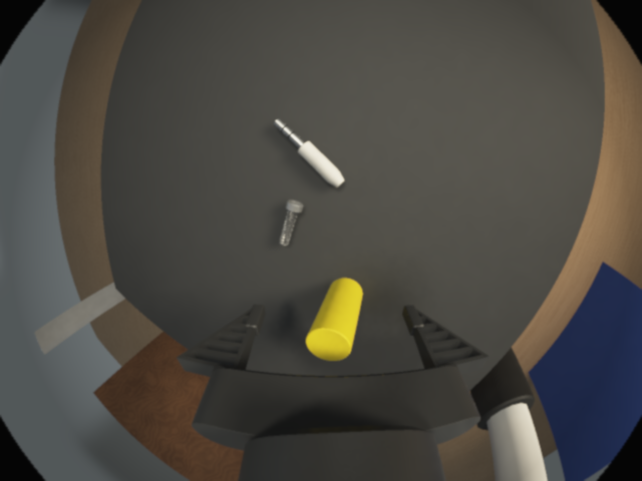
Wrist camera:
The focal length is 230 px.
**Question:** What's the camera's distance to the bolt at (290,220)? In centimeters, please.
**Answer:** 16.6

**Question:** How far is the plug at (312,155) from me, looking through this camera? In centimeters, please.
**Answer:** 14.5

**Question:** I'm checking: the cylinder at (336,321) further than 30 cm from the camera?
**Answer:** no

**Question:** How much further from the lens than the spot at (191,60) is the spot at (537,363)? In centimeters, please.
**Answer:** 57.1

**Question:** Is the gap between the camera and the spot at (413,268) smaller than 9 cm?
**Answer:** no

